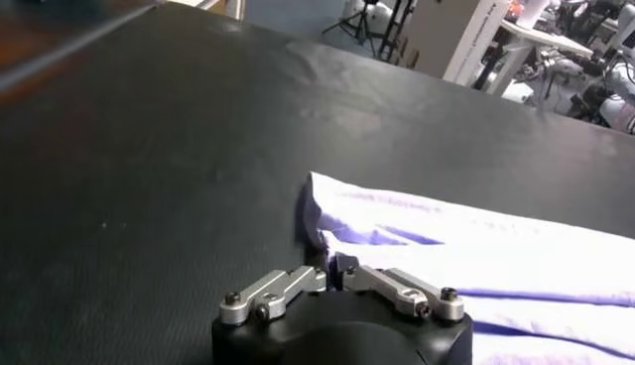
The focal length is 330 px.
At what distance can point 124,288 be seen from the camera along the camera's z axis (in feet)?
0.599

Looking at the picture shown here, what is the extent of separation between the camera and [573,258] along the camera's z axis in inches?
11.24

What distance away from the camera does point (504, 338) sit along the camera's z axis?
0.684 ft

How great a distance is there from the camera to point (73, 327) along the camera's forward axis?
0.532ft

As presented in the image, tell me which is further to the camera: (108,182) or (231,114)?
(231,114)

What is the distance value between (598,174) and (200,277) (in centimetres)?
54.7

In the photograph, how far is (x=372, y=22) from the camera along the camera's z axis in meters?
3.427

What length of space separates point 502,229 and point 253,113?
0.890ft

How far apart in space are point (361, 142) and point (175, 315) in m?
0.256

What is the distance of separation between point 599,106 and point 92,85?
2367 mm

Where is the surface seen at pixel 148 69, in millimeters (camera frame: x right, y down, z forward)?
(-191, -127, 364)

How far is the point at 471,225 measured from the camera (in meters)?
0.287

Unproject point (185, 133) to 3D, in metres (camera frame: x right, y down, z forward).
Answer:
(-0.122, -0.046, 0.299)

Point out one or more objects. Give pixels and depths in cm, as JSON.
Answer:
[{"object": "pale lavender cotton T-shirt", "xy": [476, 253], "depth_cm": 26.1}]

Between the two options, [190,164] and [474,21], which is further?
[474,21]

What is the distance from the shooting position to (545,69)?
6.404 feet

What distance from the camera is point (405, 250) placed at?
0.869 ft

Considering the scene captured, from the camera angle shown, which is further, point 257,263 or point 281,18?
point 281,18
